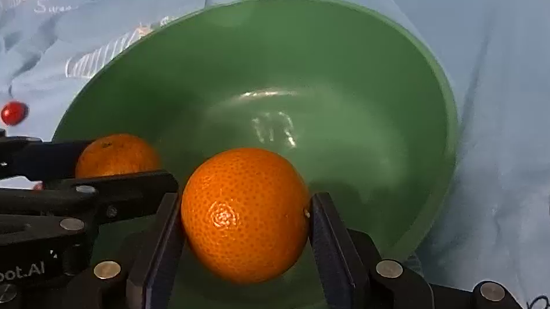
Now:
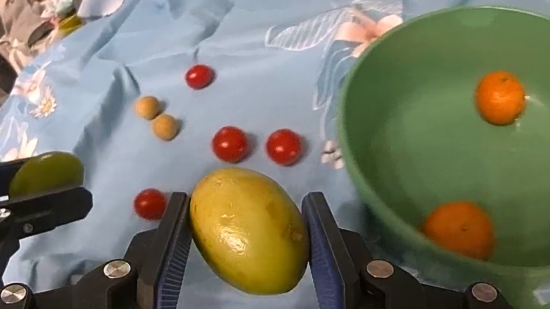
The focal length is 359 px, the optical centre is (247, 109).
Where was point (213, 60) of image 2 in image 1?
[25, 96]
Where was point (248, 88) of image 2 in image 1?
[50, 121]
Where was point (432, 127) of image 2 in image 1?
[202, 143]
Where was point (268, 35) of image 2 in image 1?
[67, 66]
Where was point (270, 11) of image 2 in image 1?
[84, 40]
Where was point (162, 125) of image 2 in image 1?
out of view
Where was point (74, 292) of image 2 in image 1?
on the gripper
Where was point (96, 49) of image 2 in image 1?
out of view
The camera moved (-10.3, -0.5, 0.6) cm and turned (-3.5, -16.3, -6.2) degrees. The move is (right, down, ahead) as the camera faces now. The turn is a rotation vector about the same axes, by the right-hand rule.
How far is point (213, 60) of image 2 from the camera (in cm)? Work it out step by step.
In image 1: (25, 96)
Lens distortion: too large to triangulate
Depth: about 40.1 cm
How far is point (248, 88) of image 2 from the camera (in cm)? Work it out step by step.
In image 1: (50, 121)
Lens distortion: too large to triangulate
Depth: about 36.9 cm
